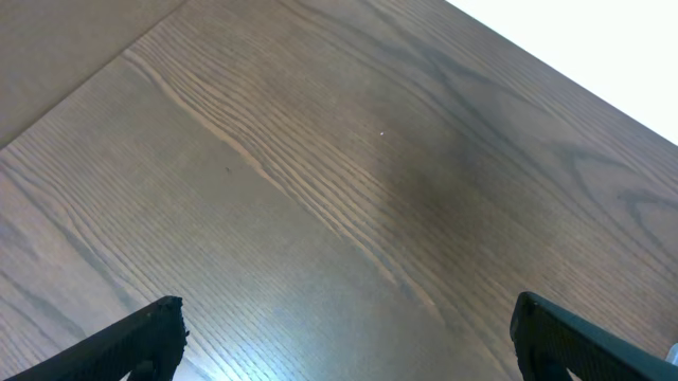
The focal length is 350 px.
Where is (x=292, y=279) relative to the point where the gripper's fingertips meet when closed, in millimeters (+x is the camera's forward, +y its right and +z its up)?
(270, -50, -60)

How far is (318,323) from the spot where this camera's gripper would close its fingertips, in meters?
0.279

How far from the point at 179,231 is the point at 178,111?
0.489 ft

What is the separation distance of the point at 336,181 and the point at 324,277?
109 mm

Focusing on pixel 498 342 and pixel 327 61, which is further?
pixel 327 61

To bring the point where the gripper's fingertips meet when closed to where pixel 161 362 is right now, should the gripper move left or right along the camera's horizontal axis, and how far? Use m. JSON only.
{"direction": "left", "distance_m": 0.044}

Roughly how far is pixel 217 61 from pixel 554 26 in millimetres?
421

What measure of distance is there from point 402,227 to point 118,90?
0.386 m

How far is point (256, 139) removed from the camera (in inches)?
16.20

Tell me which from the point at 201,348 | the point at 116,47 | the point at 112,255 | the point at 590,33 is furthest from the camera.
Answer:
the point at 116,47

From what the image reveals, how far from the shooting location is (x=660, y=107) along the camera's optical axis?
406 millimetres

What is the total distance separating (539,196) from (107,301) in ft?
1.609

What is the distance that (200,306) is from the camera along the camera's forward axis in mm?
354

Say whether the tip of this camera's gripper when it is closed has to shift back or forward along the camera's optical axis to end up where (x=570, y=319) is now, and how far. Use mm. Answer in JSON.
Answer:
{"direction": "back", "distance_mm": 19}

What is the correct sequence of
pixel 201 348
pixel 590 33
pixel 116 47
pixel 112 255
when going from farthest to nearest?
pixel 116 47 > pixel 590 33 > pixel 112 255 > pixel 201 348

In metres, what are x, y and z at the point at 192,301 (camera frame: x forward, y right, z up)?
(0.355, -0.154, -0.114)

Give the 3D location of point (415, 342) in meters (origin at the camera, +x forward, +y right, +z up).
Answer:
(0.351, 0.077, -0.155)

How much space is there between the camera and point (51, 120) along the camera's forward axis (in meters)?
0.409

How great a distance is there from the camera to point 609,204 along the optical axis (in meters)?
0.403

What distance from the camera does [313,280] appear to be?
365 millimetres

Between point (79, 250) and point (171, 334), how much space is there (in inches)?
14.33

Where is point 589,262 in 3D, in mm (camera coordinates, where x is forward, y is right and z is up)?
(382, 279, -80)

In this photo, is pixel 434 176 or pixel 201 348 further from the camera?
pixel 434 176

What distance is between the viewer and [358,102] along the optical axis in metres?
0.432

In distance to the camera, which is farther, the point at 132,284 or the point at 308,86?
the point at 308,86

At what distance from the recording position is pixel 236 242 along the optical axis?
374mm

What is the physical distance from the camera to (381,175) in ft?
1.327
